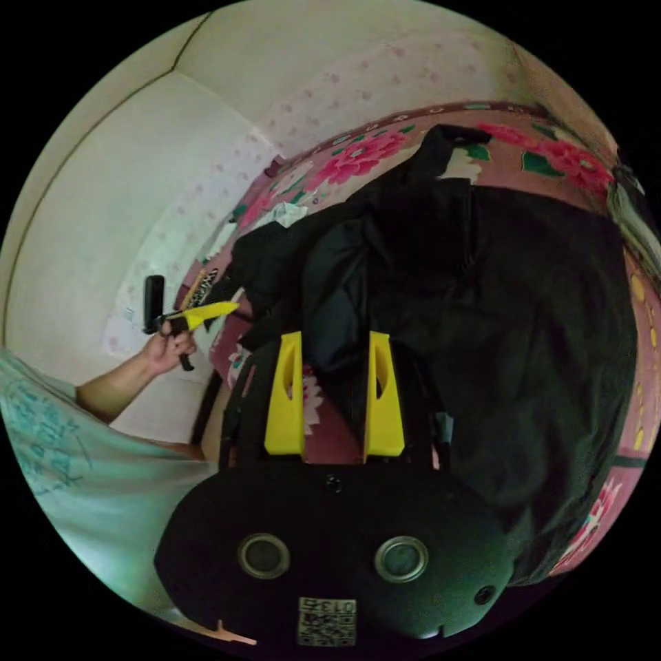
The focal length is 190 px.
Q: Is the spot at pixel (213, 296) farther from the camera than the spot at pixel (228, 296), or is it the other way around? Reply in plain English.
A: The spot at pixel (213, 296) is deeper.
Q: For the log: distance between the spot at pixel (213, 296) and the spot at pixel (192, 200)? Reply in plain English.
A: Around 129.2cm.
Q: Less than 300cm from the camera: is that where the spot at pixel (203, 405) is?
A: yes
Q: Tell me how far it is between the spot at pixel (228, 296) and the spot at pixel (273, 216). Reply in plain English.
A: About 40.0cm.
